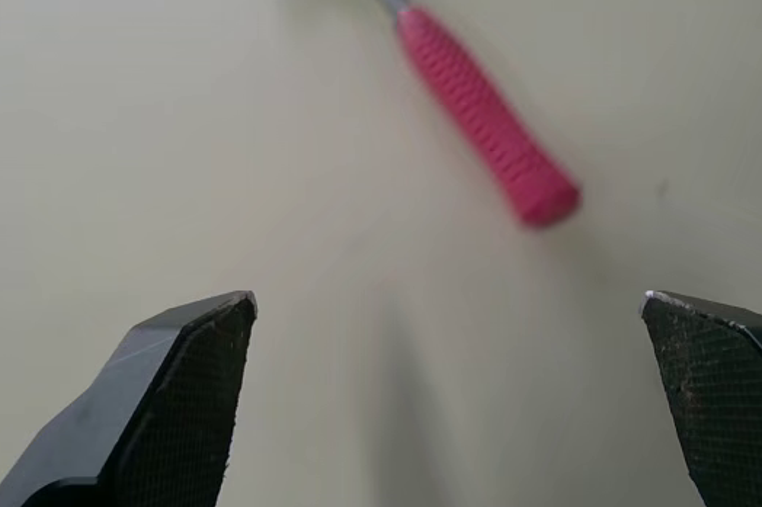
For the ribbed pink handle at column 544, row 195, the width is 1.7cm.
